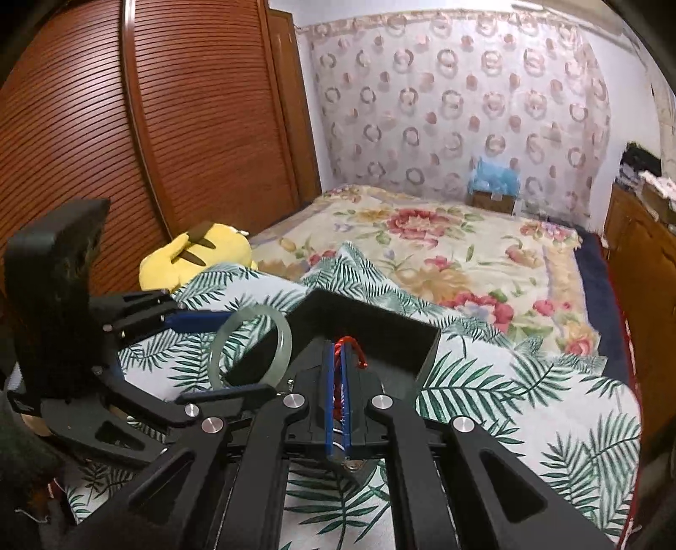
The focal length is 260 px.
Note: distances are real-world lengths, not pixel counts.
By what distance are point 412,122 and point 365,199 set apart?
91.5 centimetres

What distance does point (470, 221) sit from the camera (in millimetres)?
1018

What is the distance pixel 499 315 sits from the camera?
1.912 ft

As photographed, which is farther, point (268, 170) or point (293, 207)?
point (293, 207)

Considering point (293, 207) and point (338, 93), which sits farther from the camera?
point (338, 93)

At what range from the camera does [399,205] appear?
122.0cm

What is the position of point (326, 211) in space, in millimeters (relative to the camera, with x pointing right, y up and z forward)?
(-46, 346, 1186)

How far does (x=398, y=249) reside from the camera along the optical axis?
919 millimetres

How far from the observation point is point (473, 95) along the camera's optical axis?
1232 mm

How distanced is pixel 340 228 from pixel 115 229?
88.7 cm

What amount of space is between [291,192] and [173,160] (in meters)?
0.690

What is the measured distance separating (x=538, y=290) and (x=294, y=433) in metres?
0.853

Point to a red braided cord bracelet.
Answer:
(357, 348)

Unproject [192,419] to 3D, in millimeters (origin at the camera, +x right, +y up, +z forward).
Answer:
(-66, -62, 95)

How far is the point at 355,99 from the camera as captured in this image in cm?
167.0

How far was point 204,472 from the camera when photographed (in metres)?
0.047

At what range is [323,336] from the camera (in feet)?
0.892

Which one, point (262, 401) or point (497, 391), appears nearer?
point (262, 401)
